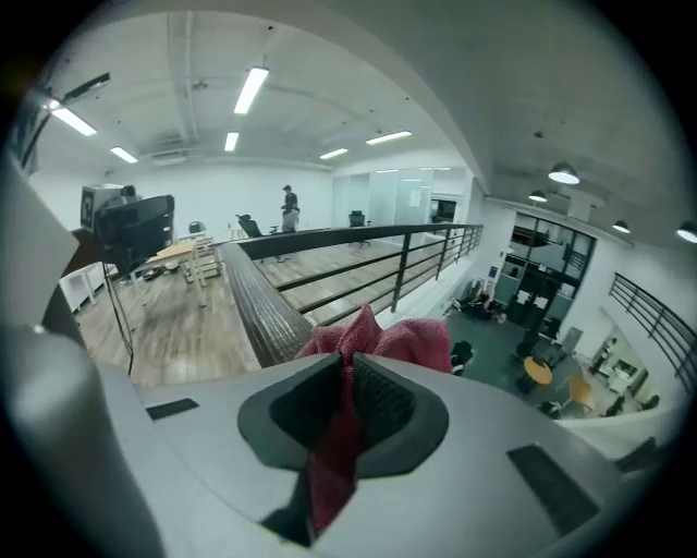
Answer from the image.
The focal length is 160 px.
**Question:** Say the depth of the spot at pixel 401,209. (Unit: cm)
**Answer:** 487.0 cm.

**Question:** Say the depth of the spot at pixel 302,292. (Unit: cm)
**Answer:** 232.1 cm.

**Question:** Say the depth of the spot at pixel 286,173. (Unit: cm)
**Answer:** 552.0 cm.

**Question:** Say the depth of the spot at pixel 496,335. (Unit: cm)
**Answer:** 498.3 cm.

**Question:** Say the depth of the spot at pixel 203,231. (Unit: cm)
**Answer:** 297.7 cm.

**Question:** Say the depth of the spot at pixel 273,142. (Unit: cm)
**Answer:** 450.2 cm.

